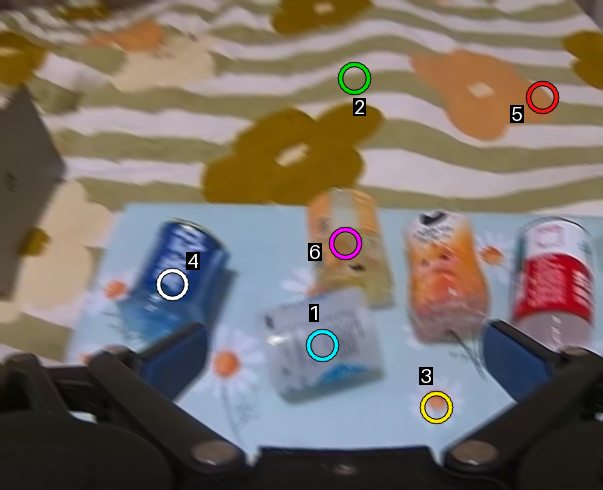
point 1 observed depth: 27.3 cm
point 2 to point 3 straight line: 63.9 cm
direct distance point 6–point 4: 12.8 cm
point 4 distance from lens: 30.5 cm
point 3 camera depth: 29.0 cm
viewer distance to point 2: 76.7 cm
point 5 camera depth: 74.3 cm
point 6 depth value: 31.5 cm
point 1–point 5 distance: 75.2 cm
